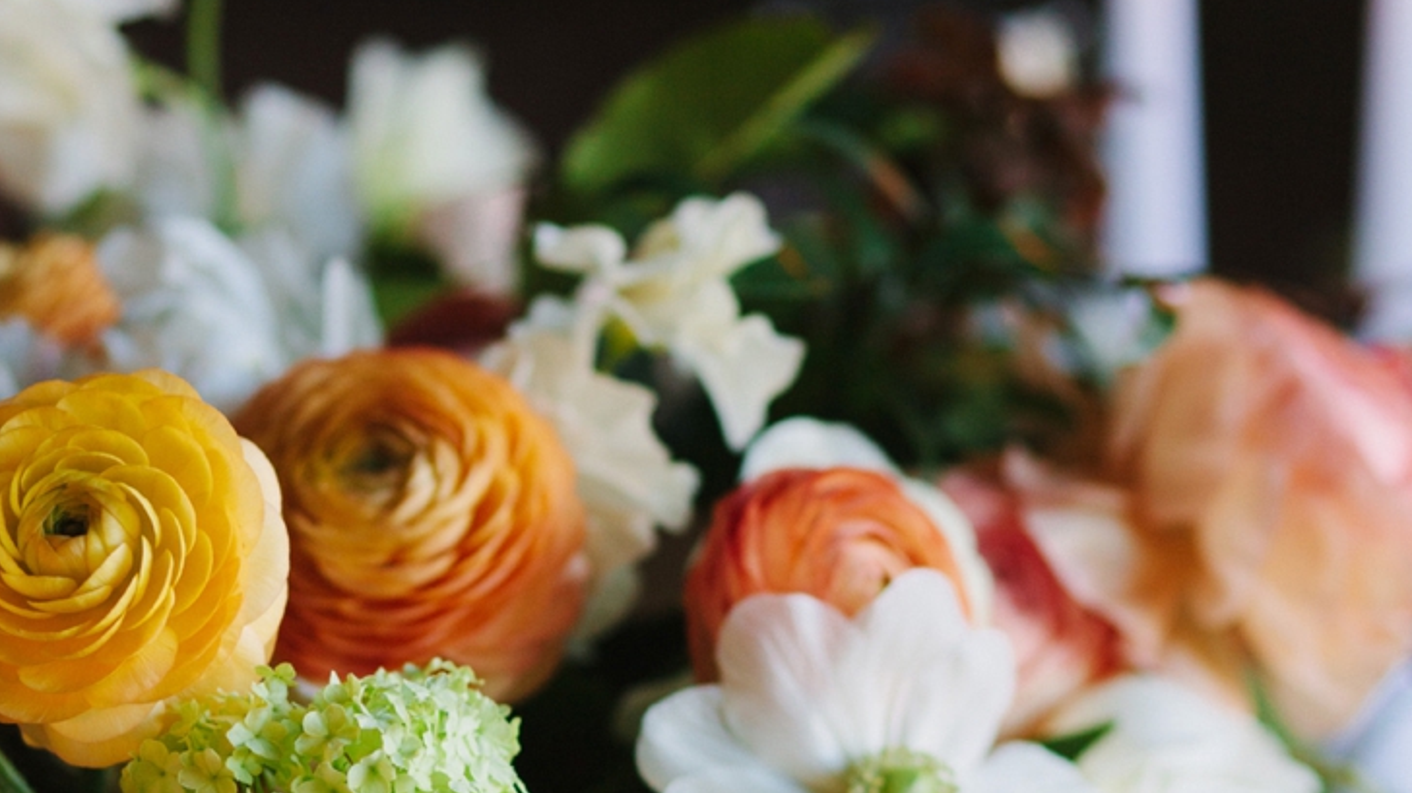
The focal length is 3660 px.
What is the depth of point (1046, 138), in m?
0.789
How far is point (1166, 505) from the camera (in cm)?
68.9
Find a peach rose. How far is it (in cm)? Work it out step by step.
Location: (1271, 505)
Edge pixels: (1187, 289), (1350, 716)
Apparent size = √((1350 − 1187)² + (716 − 289)²) = 457 px
Physical size ≈ 8.5 cm
Depth = focal length × physical size ÷ apparent size = 3660 × 8.5 ÷ 457 = 68.1 cm
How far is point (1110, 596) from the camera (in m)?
0.677
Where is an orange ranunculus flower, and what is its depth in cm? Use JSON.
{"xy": [96, 563], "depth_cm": 54.2}
